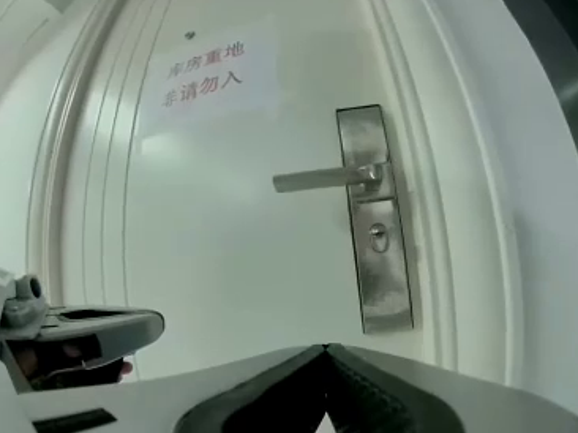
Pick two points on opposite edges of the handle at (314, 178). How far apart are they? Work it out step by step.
Physical size ≈ 12.7 cm
Opposite edges: (273, 182), (380, 174)
Size in the image = √((380 - 273)² + (182 - 174)²) = 107 px
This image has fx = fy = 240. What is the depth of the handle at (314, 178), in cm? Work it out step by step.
Depth = focal length × physical size / size in the image = 240 × 12.7 / 107 = 28.5 cm
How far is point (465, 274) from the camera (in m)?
0.266
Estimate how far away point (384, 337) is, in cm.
30.6
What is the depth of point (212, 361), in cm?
33.4
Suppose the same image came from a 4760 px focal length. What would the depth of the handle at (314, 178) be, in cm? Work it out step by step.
Depth = focal length × physical size / size in the image = 4760 × 12.7 / 107 = 565.0 cm
